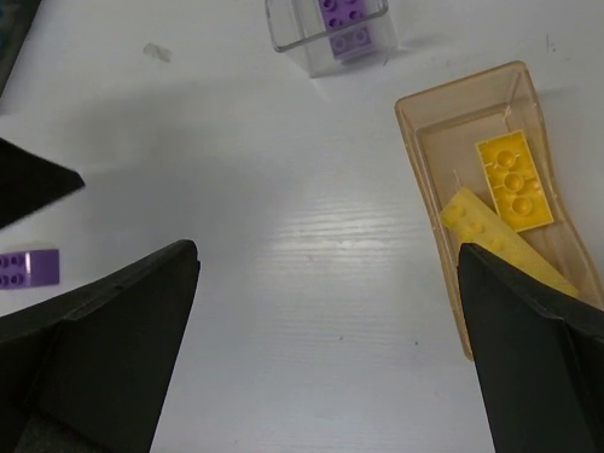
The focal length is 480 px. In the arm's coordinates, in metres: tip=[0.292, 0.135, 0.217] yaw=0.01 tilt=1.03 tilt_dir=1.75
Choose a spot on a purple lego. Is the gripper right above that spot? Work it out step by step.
Purple lego: pixel (28, 268)
Spot straight below the gripper: (417, 256)
Offset right in the image ≈ -0.326 m
Offset up in the image ≈ -0.011 m
Image right, in the arm's axes = (cos(yaw), sin(yaw)) = (cos(0.01), sin(0.01)) = (1.000, 0.010)
Image up, in the arm's axes = (-sin(yaw), cos(yaw)) = (-0.010, 1.000)
Move = offset right × image right + offset up × image up = -0.326 × (1.000, 0.010) + (-0.011) × (-0.010, 1.000) = (-0.326, -0.014) m
Target = tip + move = (0.292, 0.135) + (-0.326, -0.014) = (-0.034, 0.121) m
Length of the move = √((-0.326)² + (-0.014)²) = 0.326 m
Lined up (within 0.02 m)? 0.326 ≥ 0.02, so no
